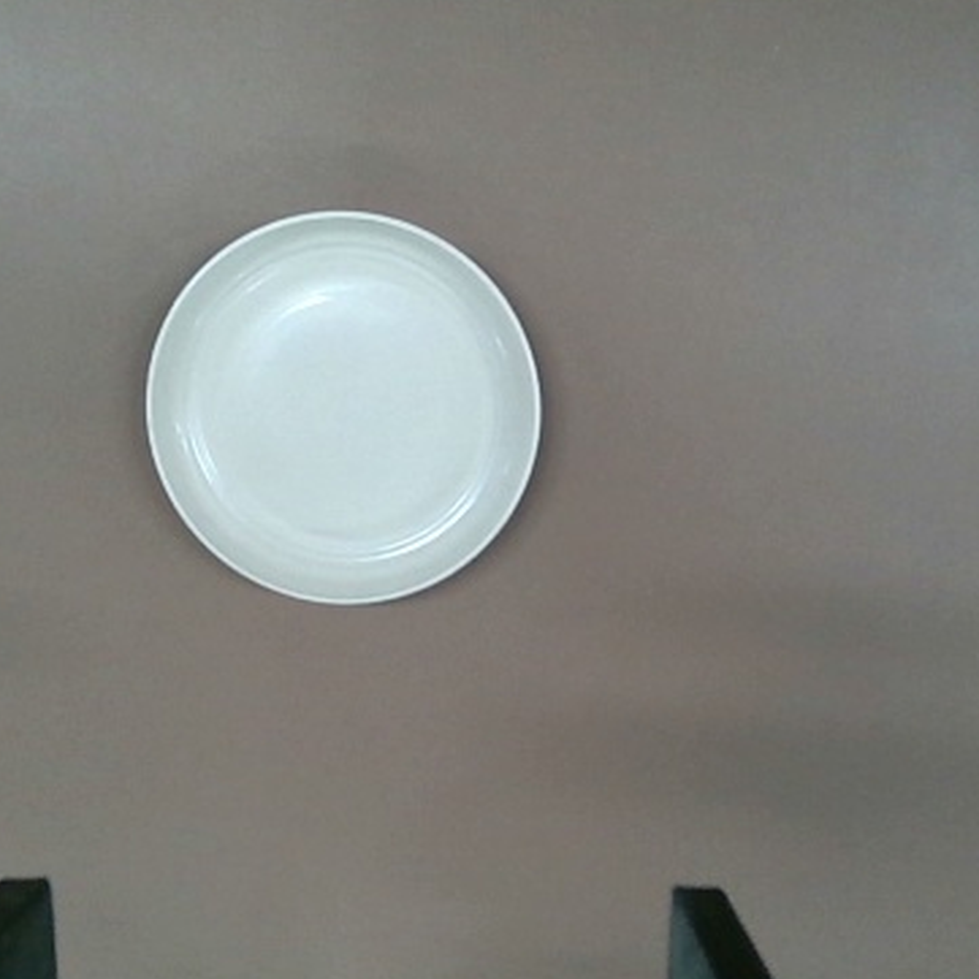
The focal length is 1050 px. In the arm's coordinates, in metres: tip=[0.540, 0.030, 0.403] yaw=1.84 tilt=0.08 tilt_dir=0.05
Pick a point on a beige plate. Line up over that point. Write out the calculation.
Beige plate: pixel (345, 408)
Going straight down, the gripper lands at: (424, 496)
Gap right in the picture ≈ -0.040 m
Gap up in the picture ≈ 0.047 m
Picture right, in the arm's axes = (cos(yaw), sin(yaw)) = (cos(1.84), sin(1.84)) = (-0.266, 0.964)
Picture up, in the arm's axes = (-sin(yaw), cos(yaw)) = (-0.964, -0.266)
Move = gap right × picture right + gap up × picture up = -0.040 × (-0.266, 0.964) + 0.047 × (-0.964, -0.266) = (-0.035, -0.051) m
Goal = tip + move = (0.540, 0.030) + (-0.035, -0.051) = (0.505, -0.021) m
Length of the move = √((-0.035)² + (-0.051)²) = 0.062 m
Lined up already (within 0.02 m)? 0.062 ≥ 0.02, so no
